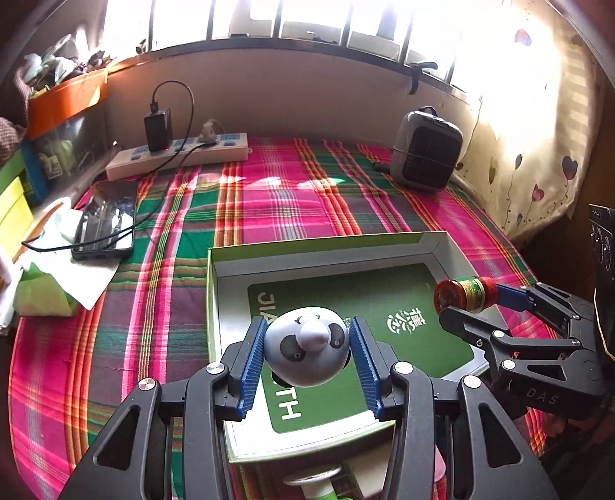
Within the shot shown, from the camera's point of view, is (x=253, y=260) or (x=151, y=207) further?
(x=151, y=207)

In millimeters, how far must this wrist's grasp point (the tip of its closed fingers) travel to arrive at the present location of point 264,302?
61

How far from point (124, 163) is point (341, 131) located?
0.440 meters

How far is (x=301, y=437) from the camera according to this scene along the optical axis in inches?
4.66

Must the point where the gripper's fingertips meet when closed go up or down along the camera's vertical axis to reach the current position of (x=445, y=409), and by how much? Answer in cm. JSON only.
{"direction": "down", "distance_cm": 1.8}

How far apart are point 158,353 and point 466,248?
0.372 metres

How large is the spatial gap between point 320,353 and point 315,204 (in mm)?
211

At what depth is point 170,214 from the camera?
9.45 inches

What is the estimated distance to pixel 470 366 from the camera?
0.530 feet

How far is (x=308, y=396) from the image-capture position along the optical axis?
138 millimetres

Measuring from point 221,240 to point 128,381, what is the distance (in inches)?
6.13

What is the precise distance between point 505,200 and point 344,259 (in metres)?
0.531

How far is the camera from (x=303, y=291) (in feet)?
0.638

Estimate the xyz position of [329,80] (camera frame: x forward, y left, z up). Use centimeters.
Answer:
(38.3, -4.8, 37.3)

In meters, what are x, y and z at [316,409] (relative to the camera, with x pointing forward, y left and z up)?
(0.132, -0.006, -0.096)

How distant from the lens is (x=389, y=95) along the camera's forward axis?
41.0 centimetres

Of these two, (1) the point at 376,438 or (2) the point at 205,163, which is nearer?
(1) the point at 376,438

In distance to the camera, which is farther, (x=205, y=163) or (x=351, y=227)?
(x=205, y=163)

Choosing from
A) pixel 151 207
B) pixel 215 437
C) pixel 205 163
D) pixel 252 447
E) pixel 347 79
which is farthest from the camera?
pixel 347 79

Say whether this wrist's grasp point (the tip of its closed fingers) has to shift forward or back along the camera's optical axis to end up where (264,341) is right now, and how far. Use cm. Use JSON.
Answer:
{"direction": "back", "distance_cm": 1.9}

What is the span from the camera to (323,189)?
308 mm

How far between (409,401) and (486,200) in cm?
63.1

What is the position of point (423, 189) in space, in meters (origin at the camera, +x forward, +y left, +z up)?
(0.360, -0.200, 0.124)

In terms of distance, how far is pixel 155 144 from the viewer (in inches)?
11.52

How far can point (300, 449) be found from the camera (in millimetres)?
90

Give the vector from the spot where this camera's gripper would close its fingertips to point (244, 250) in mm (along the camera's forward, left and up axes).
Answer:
(47, 47, 43)

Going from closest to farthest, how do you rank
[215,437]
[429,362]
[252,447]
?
[215,437]
[252,447]
[429,362]
